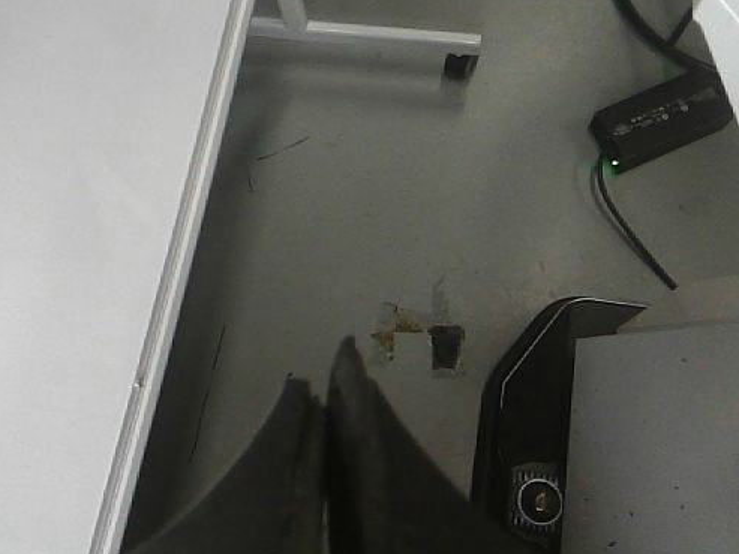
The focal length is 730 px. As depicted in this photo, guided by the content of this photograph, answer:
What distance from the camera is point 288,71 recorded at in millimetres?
1204

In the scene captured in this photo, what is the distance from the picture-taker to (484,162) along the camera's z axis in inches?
44.73

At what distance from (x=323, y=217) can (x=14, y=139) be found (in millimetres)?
789

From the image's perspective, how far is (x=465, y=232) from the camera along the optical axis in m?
1.107

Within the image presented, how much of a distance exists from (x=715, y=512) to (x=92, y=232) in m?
0.464

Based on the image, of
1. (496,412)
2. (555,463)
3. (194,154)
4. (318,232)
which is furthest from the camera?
(318,232)

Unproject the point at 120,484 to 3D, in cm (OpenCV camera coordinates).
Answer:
(-13.3, 11.1, 39.1)

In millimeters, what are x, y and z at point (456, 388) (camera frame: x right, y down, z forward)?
(122, 157, 1048)

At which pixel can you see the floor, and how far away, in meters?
[451,208], 1.119 meters

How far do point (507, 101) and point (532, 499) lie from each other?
61.5cm

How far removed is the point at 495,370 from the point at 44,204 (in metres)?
0.771

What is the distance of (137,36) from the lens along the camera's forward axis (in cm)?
40.3

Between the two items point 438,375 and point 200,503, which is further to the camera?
point 438,375

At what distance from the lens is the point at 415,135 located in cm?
115.6

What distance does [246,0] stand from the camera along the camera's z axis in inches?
18.35

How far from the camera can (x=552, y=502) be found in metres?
0.840

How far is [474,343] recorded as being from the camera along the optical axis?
1.062m

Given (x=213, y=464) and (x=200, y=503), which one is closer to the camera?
(x=200, y=503)
